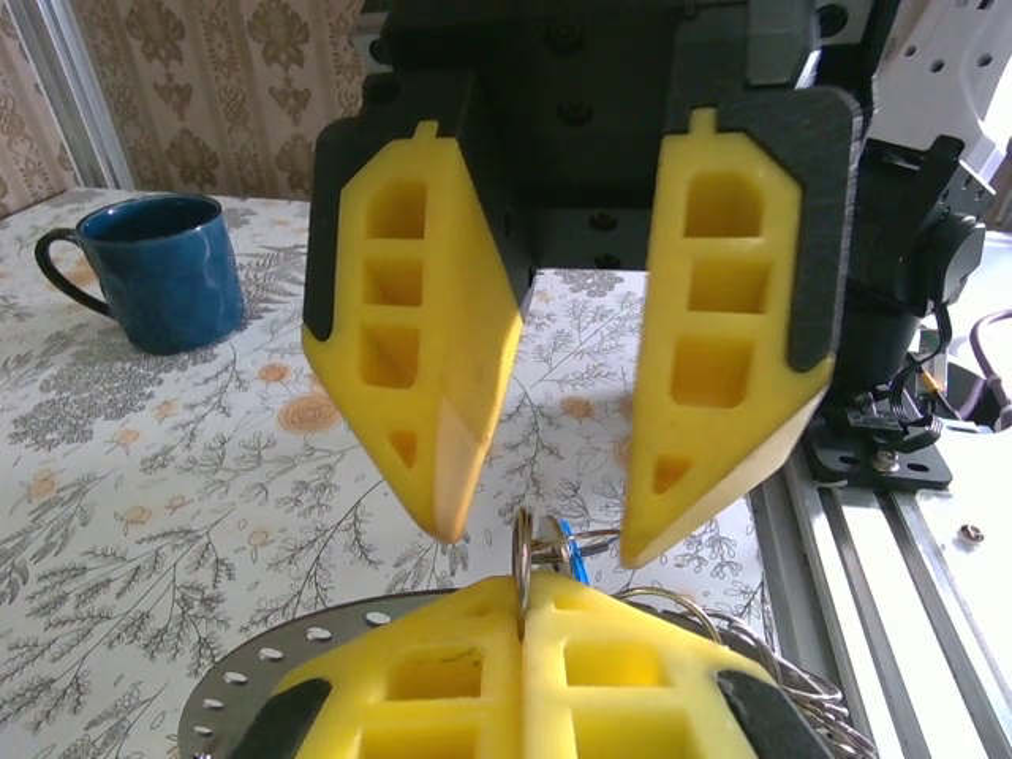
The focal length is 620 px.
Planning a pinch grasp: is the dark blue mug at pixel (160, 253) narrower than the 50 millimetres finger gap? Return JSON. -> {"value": false}
